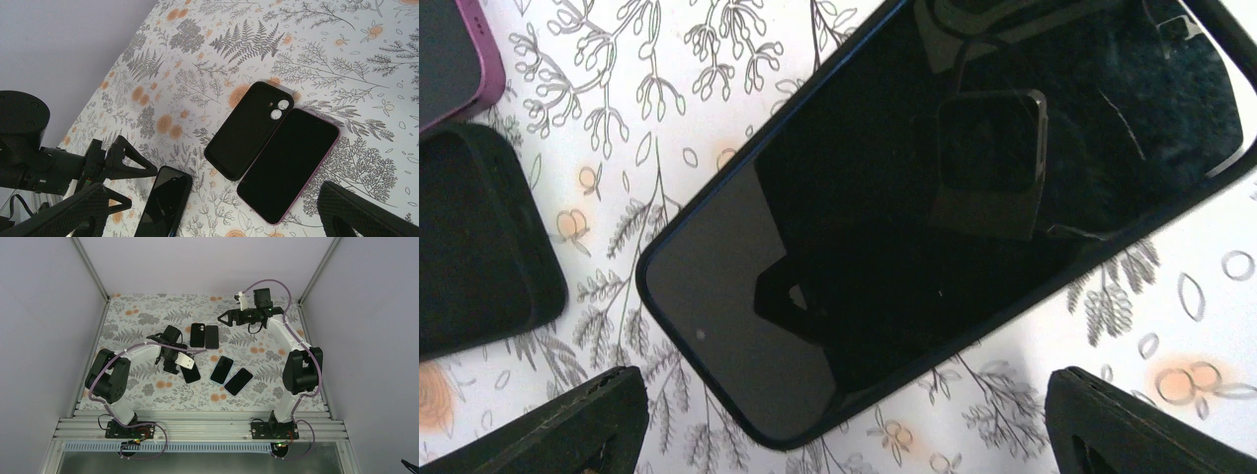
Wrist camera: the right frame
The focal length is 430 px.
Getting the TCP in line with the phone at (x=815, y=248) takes 0.9 cm to the left and 2.1 cm up.
